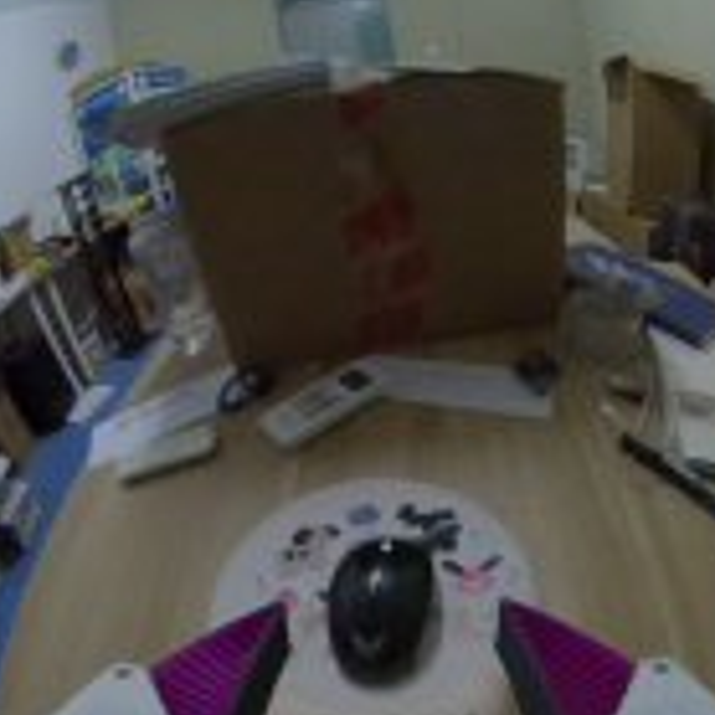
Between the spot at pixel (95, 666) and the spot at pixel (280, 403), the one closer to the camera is the spot at pixel (95, 666).
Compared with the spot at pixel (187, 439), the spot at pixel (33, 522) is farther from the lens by 85 cm.
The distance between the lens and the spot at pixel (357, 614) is 23 cm.
